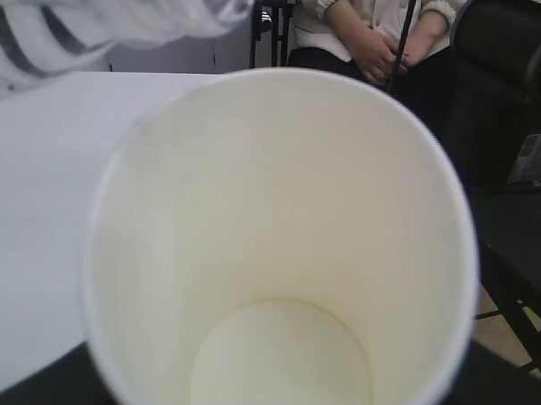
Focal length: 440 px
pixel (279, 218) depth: 128mm
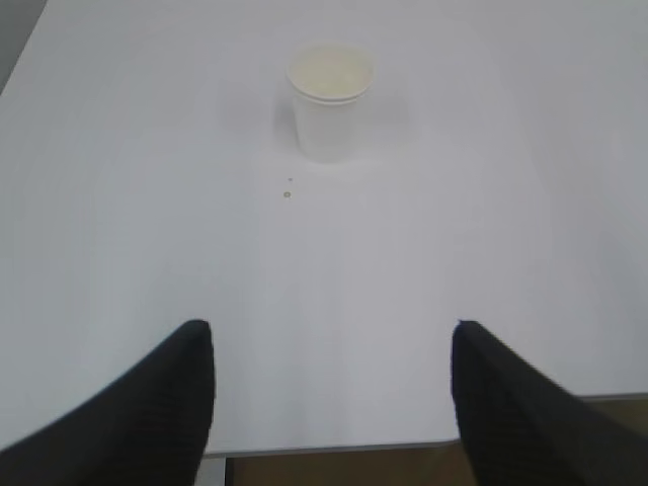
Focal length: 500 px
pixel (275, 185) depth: 469mm
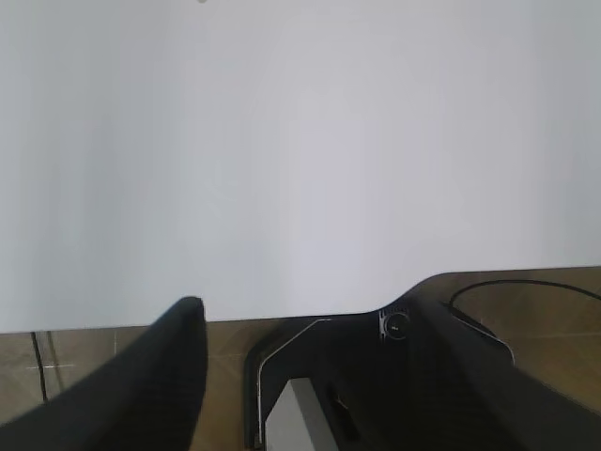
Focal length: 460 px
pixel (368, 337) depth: 966mm
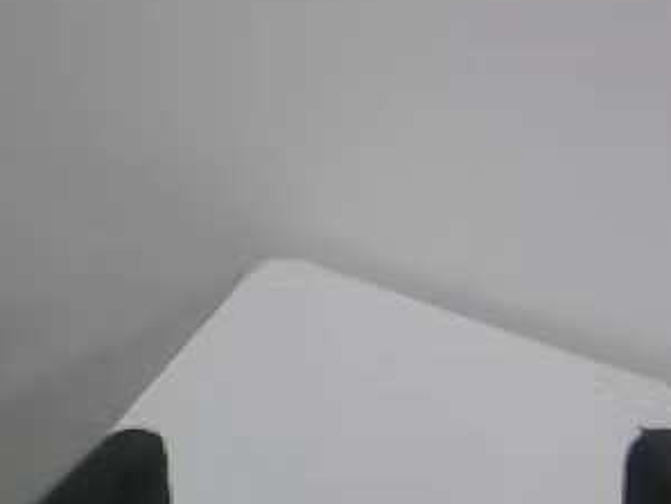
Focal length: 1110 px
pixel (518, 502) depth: 618mm
